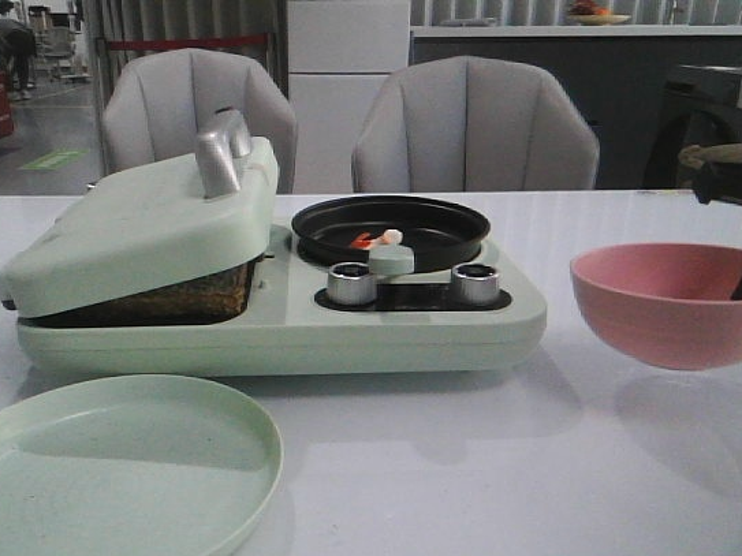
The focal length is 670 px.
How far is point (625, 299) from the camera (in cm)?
39.2
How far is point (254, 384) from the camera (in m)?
0.480
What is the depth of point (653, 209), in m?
0.901
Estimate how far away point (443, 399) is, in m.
0.458
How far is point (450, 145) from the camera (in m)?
1.406
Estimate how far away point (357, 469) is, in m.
0.389
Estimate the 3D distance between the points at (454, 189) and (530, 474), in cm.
111.6
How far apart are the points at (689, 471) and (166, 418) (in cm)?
31.3
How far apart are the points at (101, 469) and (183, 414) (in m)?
0.067
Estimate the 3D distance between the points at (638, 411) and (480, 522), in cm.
16.4
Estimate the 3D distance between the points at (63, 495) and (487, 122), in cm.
125.7
